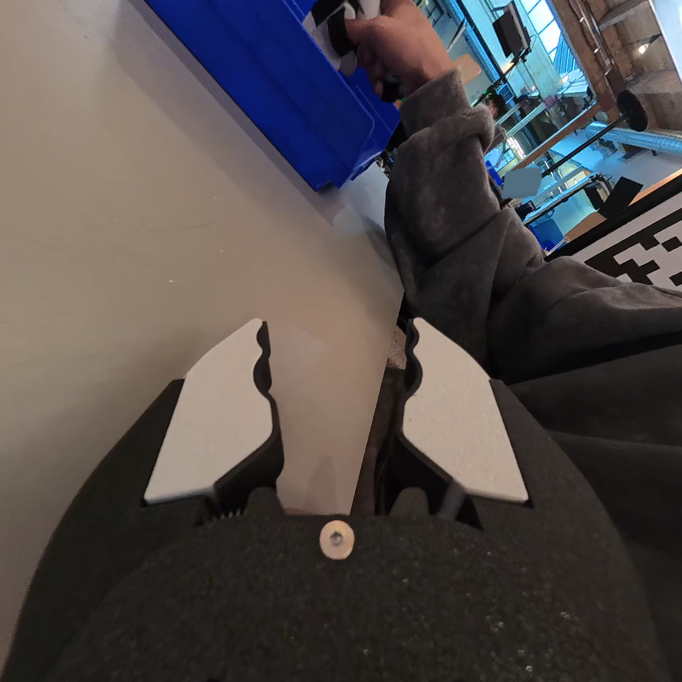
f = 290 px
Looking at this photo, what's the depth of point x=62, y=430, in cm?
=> about 11.5 cm
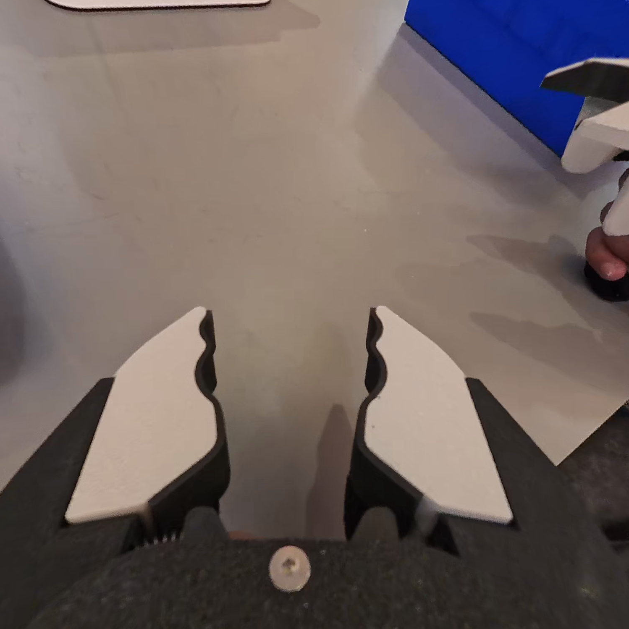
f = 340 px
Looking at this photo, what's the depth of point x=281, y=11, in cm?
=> about 38.5 cm
